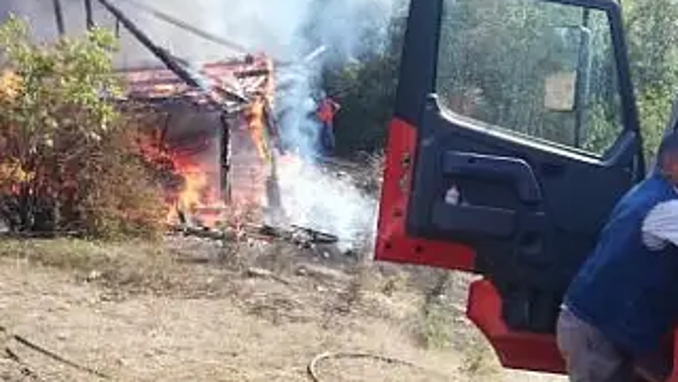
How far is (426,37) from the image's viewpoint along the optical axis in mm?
4849

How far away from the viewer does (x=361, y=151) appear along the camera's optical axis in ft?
92.1

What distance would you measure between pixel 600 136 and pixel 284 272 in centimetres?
829

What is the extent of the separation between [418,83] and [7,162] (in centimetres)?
978

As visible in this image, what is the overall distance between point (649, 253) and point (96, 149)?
10568 millimetres

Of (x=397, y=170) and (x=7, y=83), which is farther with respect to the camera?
(x=7, y=83)

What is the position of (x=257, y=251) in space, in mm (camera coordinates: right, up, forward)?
(-950, -702, 14291)

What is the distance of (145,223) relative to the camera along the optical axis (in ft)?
46.8

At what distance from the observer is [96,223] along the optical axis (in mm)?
13999

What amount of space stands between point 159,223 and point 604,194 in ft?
32.7

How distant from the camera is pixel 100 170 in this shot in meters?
14.1

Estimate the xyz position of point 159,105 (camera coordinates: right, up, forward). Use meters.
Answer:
(-2.28, 1.09, 15.64)

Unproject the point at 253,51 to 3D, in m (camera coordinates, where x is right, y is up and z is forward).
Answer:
(-1.67, 2.68, 23.93)

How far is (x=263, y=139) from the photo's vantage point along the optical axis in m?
19.3

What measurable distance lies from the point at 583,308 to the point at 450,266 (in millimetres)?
684

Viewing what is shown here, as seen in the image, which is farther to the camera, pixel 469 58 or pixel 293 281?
pixel 293 281

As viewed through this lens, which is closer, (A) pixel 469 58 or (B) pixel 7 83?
(A) pixel 469 58

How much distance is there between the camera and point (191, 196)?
1697 centimetres

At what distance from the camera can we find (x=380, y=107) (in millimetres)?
28517

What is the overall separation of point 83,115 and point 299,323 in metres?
4.51

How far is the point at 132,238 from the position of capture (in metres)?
14.1
